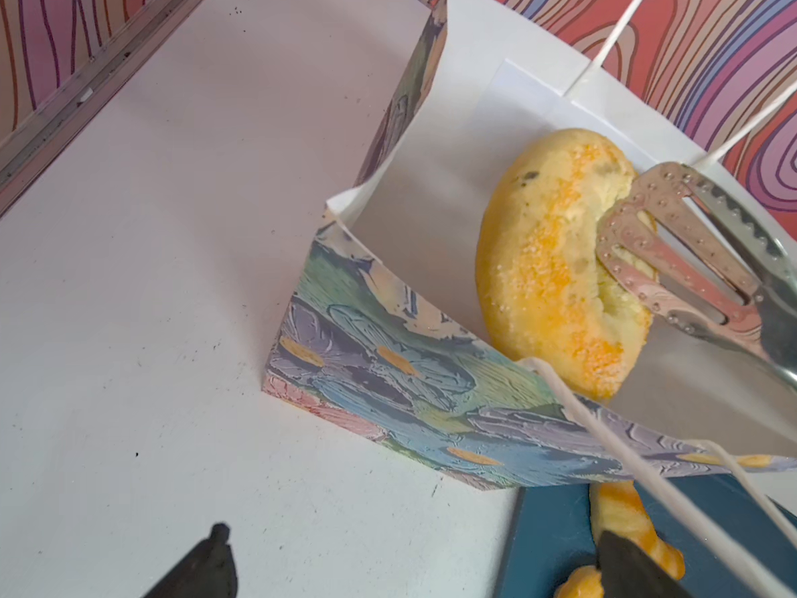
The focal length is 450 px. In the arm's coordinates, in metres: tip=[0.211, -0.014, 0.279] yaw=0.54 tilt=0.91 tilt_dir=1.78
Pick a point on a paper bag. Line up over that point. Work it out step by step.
Paper bag: at (384, 359)
Spot straight below the gripper: (270, 519)
Error right in the image ≈ 0.012 m
Error up in the image ≈ 0.058 m
Image right, in the arm's axes = (cos(yaw), sin(yaw)) = (cos(0.54), sin(0.54)) = (0.858, 0.514)
Image up, in the arm's axes = (-sin(yaw), cos(yaw)) = (-0.514, 0.858)
Move = error right × image right + error up × image up = 0.012 × (0.858, 0.514) + 0.058 × (-0.514, 0.858) = (-0.020, 0.056) m
Target = tip + move = (0.211, -0.014) + (-0.020, 0.056) = (0.191, 0.042) m
Length of the move = √((-0.020)² + 0.056²) = 0.059 m
Lined up to begin with (within 0.02 m)? 0.059 ≥ 0.02, so no
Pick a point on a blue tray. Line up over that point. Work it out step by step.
Blue tray: at (553, 546)
Spot straight below the gripper: (270, 519)
Error right in the image ≈ 0.243 m
Error up in the image ≈ -0.025 m
Image right, in the arm's axes = (cos(yaw), sin(yaw)) = (cos(0.54), sin(0.54)) = (0.858, 0.514)
Image up, in the arm's axes = (-sin(yaw), cos(yaw)) = (-0.514, 0.858)
Move = error right × image right + error up × image up = 0.243 × (0.858, 0.514) + (-0.025) × (-0.514, 0.858) = (0.221, 0.103) m
Target = tip + move = (0.211, -0.014) + (0.221, 0.103) = (0.432, 0.089) m
Length of the move = √(0.221² + 0.103²) = 0.244 m
Lined up to begin with (within 0.02 m)? 0.244 ≥ 0.02, so no
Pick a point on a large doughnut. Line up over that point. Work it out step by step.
Large doughnut: at (562, 315)
Spot straight below the gripper: (270, 519)
Error right in the image ≈ 0.070 m
Error up in the image ≈ 0.071 m
Image right, in the arm's axes = (cos(yaw), sin(yaw)) = (cos(0.54), sin(0.54)) = (0.858, 0.514)
Image up, in the arm's axes = (-sin(yaw), cos(yaw)) = (-0.514, 0.858)
Move = error right × image right + error up × image up = 0.070 × (0.858, 0.514) + 0.071 × (-0.514, 0.858) = (0.024, 0.097) m
Target = tip + move = (0.211, -0.014) + (0.024, 0.097) = (0.235, 0.083) m
Length of the move = √(0.024² + 0.097²) = 0.100 m
Lined up to begin with (within 0.02 m)? 0.100 ≥ 0.02, so no
